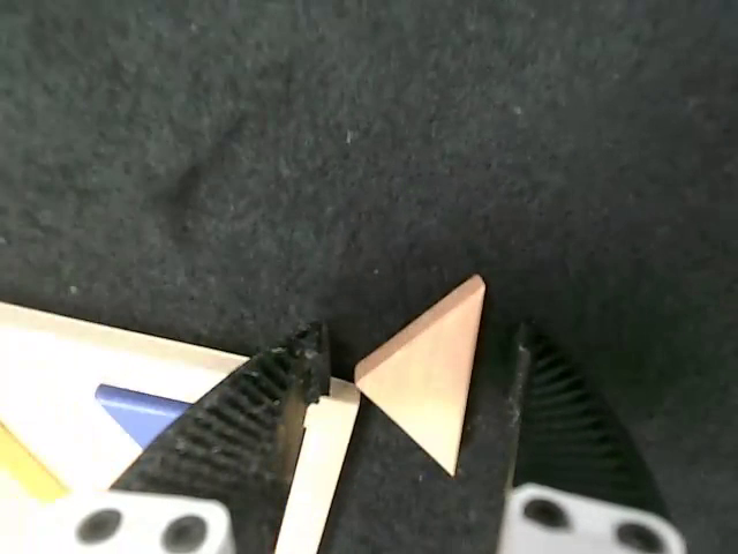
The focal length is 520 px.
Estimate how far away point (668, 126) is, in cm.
10.2
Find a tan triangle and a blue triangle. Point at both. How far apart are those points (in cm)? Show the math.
Tan triangle: pixel (416, 375), depth ≈ 11.7 cm
Blue triangle: pixel (144, 414), depth ≈ 12.0 cm
Offset in the image plane ≈ 6.2 cm
Depth offset = 12.0 − 11.7 = 0.3 cm
Straight-line distance = √(offset in the image plane² + depth offset²) = √(6.2² + 0.3²) = 6.2 cm
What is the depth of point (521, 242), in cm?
11.1
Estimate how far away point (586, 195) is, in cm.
10.7
